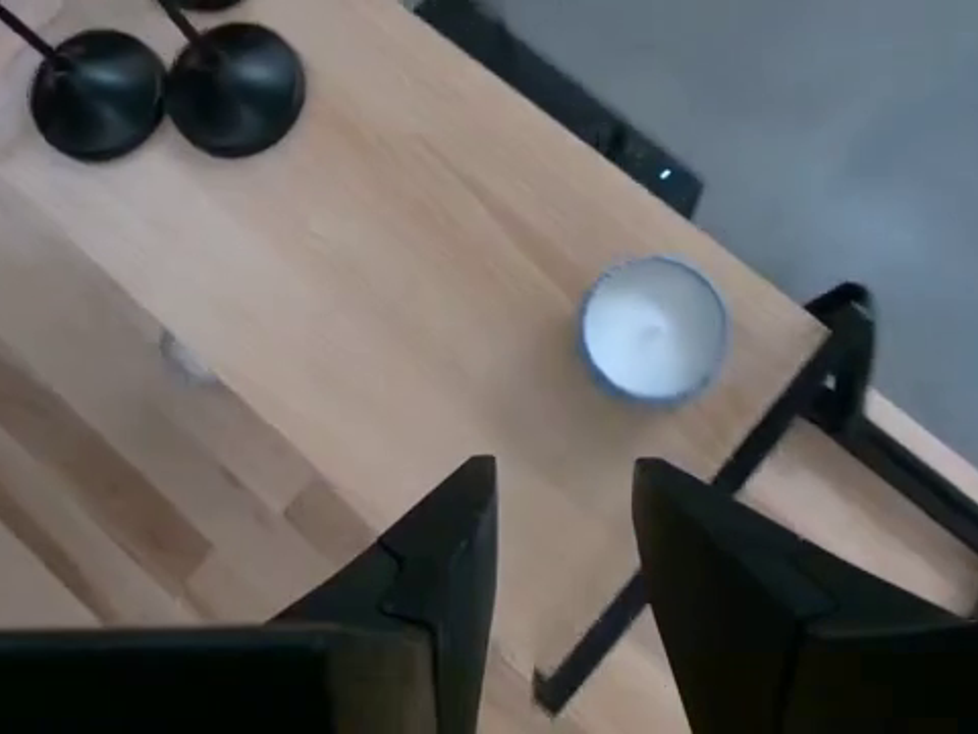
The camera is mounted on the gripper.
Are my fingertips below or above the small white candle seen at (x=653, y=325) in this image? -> In the image, the fingertips are below the small white candle seen at (x=653, y=325).
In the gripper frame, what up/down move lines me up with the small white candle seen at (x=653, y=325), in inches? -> Move the gripper 0.9 inches down.
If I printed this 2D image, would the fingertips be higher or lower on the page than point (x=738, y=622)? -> The fingertips are higher in the 2D image.
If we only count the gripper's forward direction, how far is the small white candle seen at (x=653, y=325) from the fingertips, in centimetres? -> The small white candle seen at (x=653, y=325): 16.4 centimetres.
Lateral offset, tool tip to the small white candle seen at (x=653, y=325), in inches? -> I'd say 1.8 inches right.
